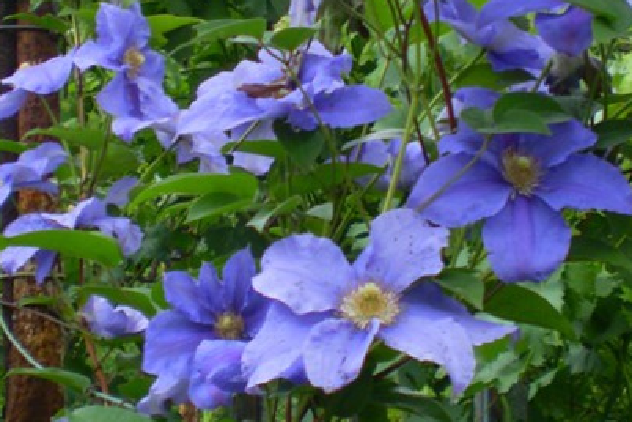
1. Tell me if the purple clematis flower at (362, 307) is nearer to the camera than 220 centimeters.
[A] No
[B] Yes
B
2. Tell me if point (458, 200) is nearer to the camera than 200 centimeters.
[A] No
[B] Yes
B
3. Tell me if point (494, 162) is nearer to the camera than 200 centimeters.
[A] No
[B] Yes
B
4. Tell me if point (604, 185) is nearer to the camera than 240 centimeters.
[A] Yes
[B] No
A
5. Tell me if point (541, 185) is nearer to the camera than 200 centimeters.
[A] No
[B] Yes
B
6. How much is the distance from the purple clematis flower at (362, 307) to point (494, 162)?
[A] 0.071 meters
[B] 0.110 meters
B
